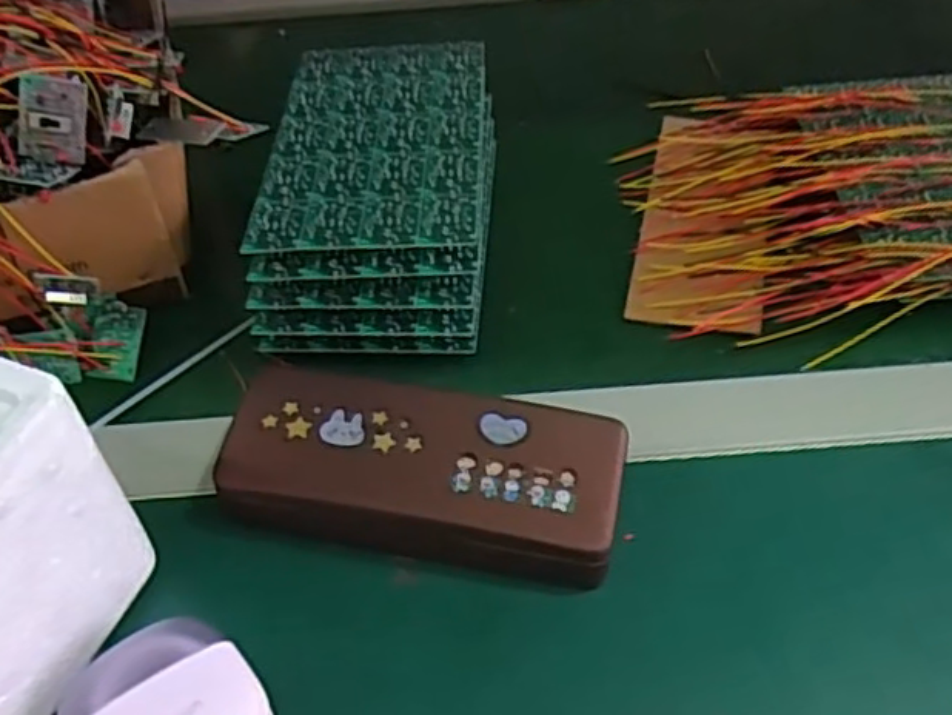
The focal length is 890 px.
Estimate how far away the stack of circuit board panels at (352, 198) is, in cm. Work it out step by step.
Opposite edges: (367, 47), (367, 353)
True span ≈ 15.8 cm
Span in pixels = 353 - 47 = 306 px
Distance from the camera = focal length × true span / span in pixels = 890 × 15.8 / 306 = 46.0 cm
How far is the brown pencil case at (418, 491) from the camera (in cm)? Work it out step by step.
Opposite edges: (227, 430), (619, 509)
True span ≈ 15.4 cm
Span in pixels = √((619 - 227)² + (509 - 430)²) = 400 px
Distance from the camera = focal length × true span / span in pixels = 890 × 15.4 / 400 = 34.3 cm
